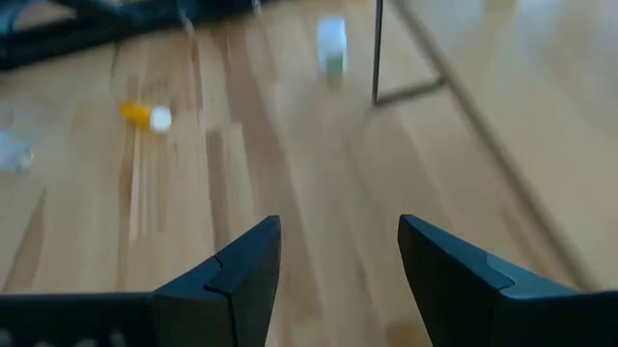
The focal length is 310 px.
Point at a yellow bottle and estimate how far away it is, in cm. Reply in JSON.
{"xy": [151, 117], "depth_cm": 36.7}
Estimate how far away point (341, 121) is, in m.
0.355
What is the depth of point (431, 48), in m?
0.392
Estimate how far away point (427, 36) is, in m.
0.404
